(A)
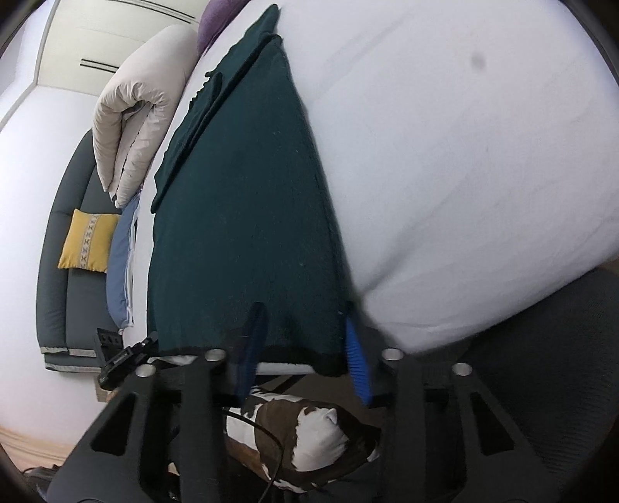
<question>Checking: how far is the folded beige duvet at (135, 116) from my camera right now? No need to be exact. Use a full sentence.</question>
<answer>From the viewpoint of this photo, the folded beige duvet at (135, 116) is 74 centimeters away.</answer>
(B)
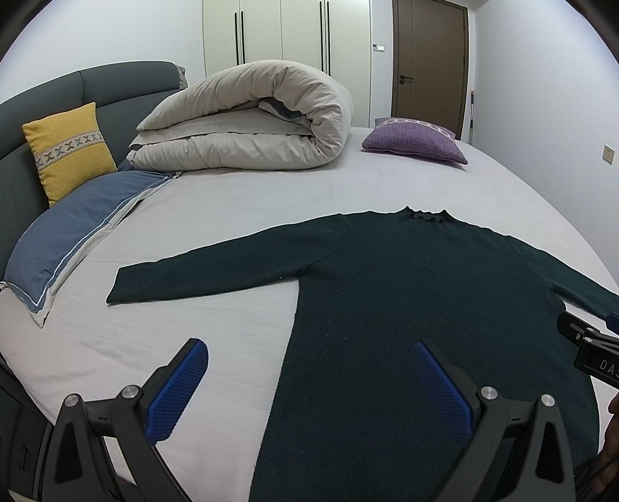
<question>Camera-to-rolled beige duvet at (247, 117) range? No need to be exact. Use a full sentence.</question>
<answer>Measured from the camera, the rolled beige duvet at (247, 117) is 72 centimeters away.</answer>
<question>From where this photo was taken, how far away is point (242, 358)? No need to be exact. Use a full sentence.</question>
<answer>Looking through the camera, point (242, 358) is about 26 centimeters away.</answer>
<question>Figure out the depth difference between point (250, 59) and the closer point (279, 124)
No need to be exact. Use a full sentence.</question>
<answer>From the camera, point (250, 59) is more distant than point (279, 124) by 104 centimeters.</answer>
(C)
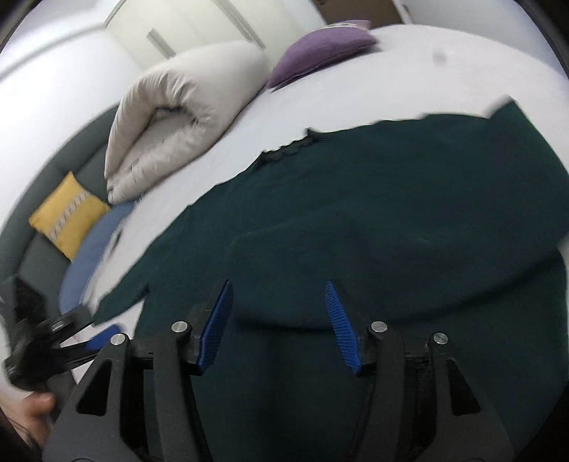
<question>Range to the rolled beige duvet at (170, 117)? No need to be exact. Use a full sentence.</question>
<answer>As far as I can tell, the rolled beige duvet at (170, 117) is 64 centimeters from the camera.</answer>
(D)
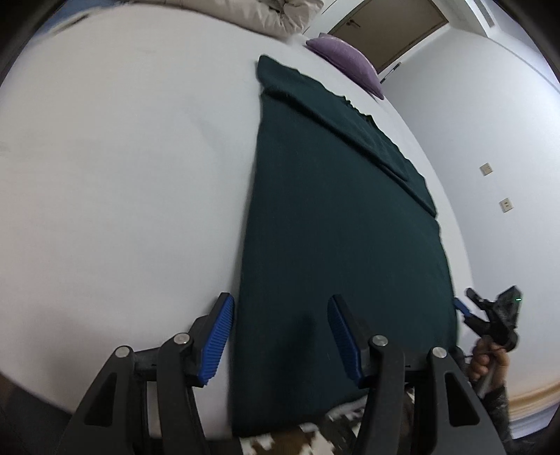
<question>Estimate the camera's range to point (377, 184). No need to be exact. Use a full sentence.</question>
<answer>As far as I can tell, point (377, 184) is 28 centimeters from the camera.</answer>
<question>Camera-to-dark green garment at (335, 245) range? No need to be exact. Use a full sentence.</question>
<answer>The camera is separated from the dark green garment at (335, 245) by 18 centimeters.</answer>
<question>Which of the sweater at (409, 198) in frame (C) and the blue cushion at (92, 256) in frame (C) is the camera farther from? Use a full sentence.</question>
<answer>Comparing the blue cushion at (92, 256) in frame (C) and the sweater at (409, 198) in frame (C), the more distant object is the blue cushion.</answer>
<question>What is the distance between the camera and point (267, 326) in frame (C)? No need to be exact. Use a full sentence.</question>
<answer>Measured from the camera, point (267, 326) in frame (C) is 13 centimeters away.</answer>
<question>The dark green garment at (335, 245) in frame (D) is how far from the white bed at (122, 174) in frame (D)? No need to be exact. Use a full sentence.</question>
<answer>In the real scene, the white bed at (122, 174) in frame (D) and the dark green garment at (335, 245) in frame (D) are separated by 17 centimeters, point to point.</answer>
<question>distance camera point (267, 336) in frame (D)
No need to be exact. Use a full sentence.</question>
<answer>Point (267, 336) in frame (D) is at a depth of 12 centimeters.</answer>
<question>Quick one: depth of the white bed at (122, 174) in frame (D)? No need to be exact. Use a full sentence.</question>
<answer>The white bed at (122, 174) in frame (D) appears at a camera distance of 11 centimeters.</answer>
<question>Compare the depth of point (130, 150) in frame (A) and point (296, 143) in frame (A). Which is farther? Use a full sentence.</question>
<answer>Between point (130, 150) in frame (A) and point (296, 143) in frame (A), the one lying at greater depth is point (130, 150) in frame (A).</answer>
